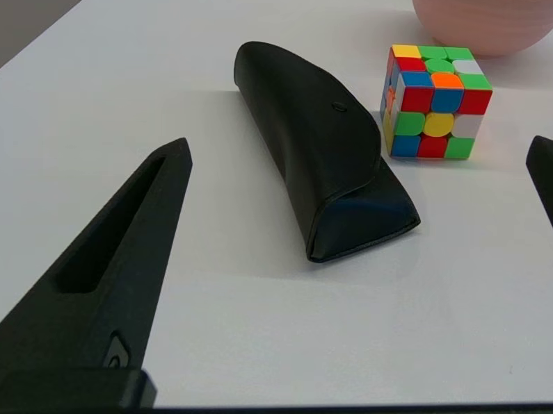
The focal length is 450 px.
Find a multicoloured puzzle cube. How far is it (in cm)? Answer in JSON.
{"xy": [437, 89], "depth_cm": 26.4}
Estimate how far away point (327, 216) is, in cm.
21.4
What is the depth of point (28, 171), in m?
0.268
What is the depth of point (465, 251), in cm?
24.3
